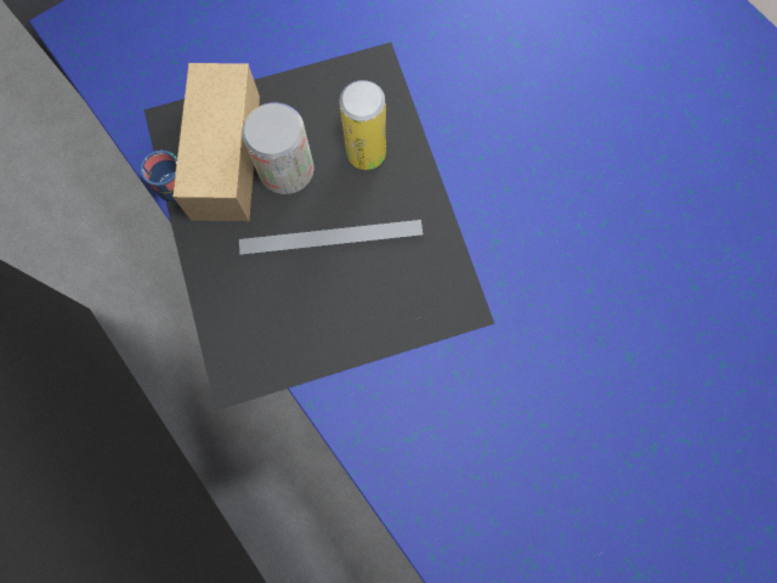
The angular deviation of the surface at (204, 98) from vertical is 90°.
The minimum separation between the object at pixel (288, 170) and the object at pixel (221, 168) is 0.7 centimeters.
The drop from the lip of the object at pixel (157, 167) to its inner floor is 5.4 centimeters.
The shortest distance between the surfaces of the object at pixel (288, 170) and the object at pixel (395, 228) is 5.6 centimeters.
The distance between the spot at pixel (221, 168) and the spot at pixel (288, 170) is 8.0 centimeters.
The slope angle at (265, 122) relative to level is 0°.
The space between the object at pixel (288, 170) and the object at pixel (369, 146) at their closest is 4.6 centimeters.
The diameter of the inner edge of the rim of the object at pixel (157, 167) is 4.2 centimeters.
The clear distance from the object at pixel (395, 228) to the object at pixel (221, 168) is 2.5 centimeters.
